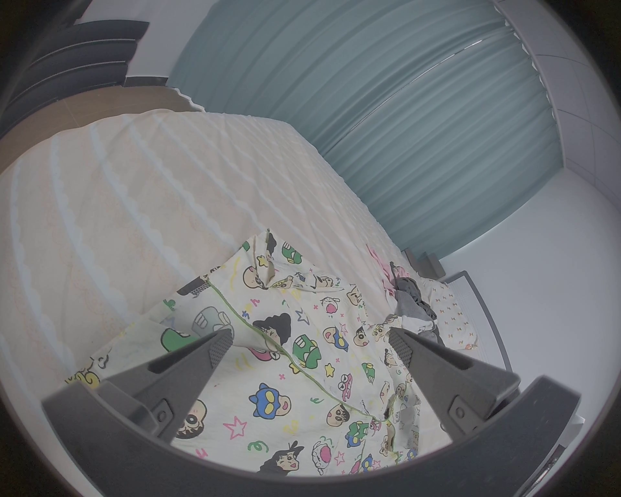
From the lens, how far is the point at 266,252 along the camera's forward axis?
25.9 cm

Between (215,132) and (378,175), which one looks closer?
(215,132)

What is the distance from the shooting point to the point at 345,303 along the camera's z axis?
325 millimetres

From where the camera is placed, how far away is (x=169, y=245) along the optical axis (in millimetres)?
161

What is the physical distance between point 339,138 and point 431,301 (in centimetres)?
143.8

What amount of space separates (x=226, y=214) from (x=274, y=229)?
93 millimetres

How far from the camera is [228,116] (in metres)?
0.434

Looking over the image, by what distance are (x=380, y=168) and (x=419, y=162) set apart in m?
0.338

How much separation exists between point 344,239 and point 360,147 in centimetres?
100.1

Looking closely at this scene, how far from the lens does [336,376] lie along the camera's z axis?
0.220 m

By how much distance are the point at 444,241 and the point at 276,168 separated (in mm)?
1895

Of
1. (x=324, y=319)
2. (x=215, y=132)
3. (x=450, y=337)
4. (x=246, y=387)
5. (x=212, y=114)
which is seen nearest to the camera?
(x=246, y=387)

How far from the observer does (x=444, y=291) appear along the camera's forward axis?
1210 millimetres

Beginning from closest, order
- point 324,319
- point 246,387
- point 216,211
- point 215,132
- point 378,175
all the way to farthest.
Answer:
point 246,387 < point 216,211 < point 324,319 < point 215,132 < point 378,175

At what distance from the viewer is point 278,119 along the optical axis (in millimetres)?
1074

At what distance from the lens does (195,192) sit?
220mm

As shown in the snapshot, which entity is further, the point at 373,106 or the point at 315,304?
the point at 373,106

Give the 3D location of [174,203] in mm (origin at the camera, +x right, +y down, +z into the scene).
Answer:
(-184, -61, 187)

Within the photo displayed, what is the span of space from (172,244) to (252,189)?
0.660ft

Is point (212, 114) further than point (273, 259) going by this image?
Yes

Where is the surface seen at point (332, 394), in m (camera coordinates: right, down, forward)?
(0.032, 0.209, 0.190)

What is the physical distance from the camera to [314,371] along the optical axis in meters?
0.193

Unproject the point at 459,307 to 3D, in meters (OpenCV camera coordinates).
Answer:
(1.287, 0.510, 1.085)
